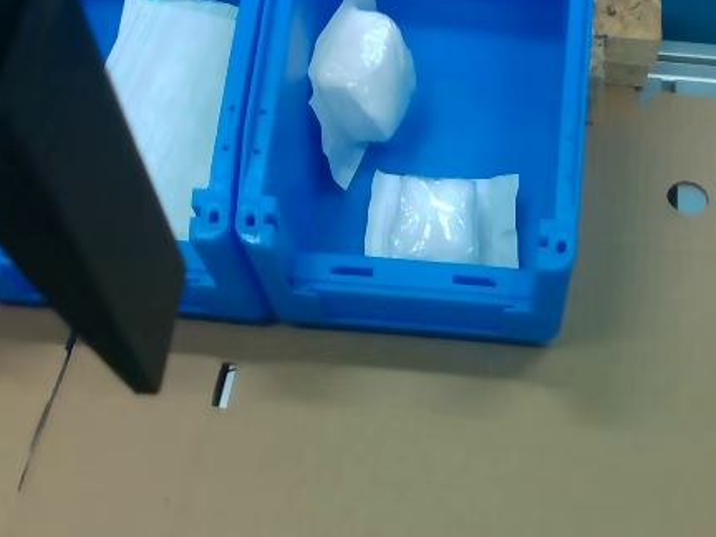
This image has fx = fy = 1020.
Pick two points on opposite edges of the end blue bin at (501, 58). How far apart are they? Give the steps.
Real span ~ 14.8 cm
Opposite edges: (244, 145), (580, 169)
Span in pixels = sqrt((580 - 244)**2 + (169 - 145)**2) = 337 px
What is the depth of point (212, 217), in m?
0.45
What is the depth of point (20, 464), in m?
0.50
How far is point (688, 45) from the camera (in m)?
0.69
